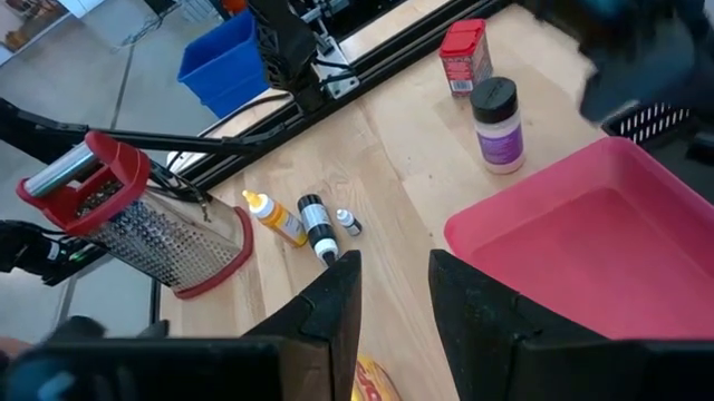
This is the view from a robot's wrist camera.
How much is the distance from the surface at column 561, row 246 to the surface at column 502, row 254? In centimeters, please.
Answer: 5.6 cm
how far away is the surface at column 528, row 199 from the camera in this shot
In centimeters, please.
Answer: 36.1 cm
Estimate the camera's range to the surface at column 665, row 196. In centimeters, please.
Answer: 30.4 cm
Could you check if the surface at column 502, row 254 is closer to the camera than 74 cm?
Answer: yes
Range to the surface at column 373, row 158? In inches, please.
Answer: 20.8 in
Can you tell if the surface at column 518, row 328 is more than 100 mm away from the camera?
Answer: no
